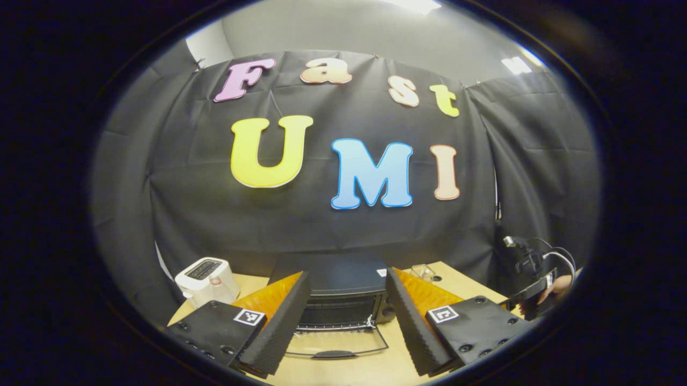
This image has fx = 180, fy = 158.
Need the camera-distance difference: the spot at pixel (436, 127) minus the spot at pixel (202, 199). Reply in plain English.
The additional distance from the camera to the spot at pixel (436, 127), beyond the spot at pixel (202, 199), is 19.1 cm.
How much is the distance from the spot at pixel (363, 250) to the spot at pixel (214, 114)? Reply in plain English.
The spot at pixel (363, 250) and the spot at pixel (214, 114) sit about 97.3 cm from each other.
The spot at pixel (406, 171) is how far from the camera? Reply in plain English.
The camera's distance to the spot at pixel (406, 171) comes out to 69.4 cm.
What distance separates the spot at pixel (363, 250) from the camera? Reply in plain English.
The distance between the lens and the spot at pixel (363, 250) is 68.4 cm.
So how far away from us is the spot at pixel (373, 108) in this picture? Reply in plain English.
Along the camera's viewing axis, the spot at pixel (373, 108) is 66.7 cm out.
